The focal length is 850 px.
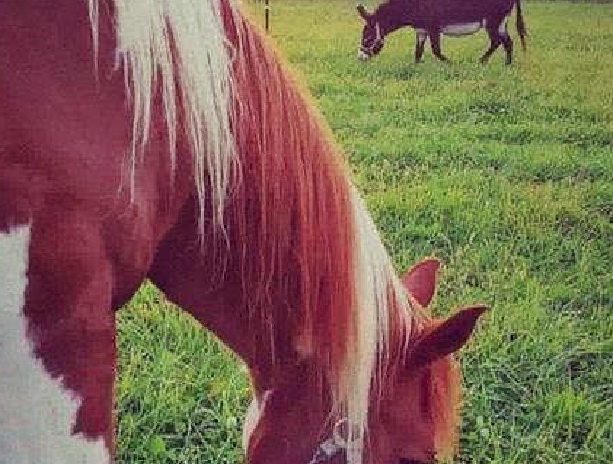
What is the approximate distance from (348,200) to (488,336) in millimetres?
1334

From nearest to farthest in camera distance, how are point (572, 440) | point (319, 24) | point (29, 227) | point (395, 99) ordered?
point (29, 227)
point (572, 440)
point (395, 99)
point (319, 24)

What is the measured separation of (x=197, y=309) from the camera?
1497 mm

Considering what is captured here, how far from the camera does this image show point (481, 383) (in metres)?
2.44

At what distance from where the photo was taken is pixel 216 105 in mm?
1334

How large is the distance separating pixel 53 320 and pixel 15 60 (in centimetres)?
33

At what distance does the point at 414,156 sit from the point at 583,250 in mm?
1308

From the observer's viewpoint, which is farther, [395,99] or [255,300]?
[395,99]

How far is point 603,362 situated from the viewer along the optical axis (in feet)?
8.36

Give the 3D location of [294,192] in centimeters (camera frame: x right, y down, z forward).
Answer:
(-2, -6, 141)

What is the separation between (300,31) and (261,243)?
6.13 meters

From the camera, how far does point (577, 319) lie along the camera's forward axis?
2.76 meters

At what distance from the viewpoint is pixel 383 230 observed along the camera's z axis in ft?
11.0

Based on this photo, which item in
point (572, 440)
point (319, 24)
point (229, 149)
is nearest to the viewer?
point (229, 149)

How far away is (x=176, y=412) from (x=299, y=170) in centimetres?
110

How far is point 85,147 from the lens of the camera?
1.12 metres

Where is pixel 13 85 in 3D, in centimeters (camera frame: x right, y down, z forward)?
(-36, -18, 108)

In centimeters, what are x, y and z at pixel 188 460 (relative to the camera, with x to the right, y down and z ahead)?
(-30, 58, 213)

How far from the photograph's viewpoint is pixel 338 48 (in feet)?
24.2

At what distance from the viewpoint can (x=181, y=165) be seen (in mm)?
1318

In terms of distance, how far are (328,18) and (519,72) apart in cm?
175

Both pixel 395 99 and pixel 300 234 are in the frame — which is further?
pixel 395 99

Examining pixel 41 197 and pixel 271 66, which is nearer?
pixel 41 197
